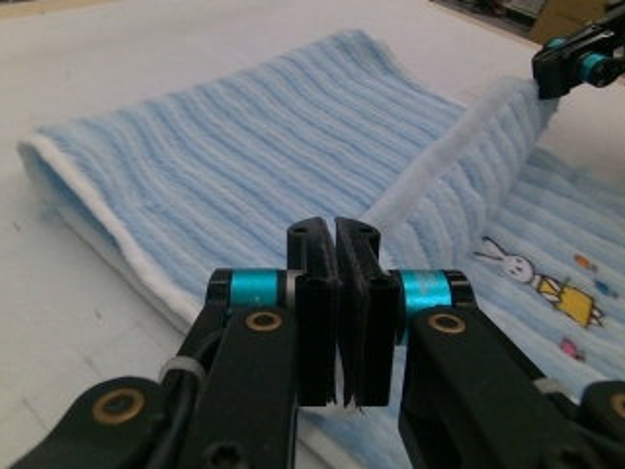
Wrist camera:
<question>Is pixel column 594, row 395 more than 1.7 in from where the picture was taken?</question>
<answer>yes</answer>
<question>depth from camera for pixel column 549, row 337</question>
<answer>roughly 18.6 cm</answer>
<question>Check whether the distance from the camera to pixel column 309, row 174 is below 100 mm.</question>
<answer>no</answer>
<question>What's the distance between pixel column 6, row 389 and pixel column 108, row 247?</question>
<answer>roughly 6.3 cm</answer>
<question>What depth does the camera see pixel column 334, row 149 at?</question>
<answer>roughly 25.4 cm</answer>
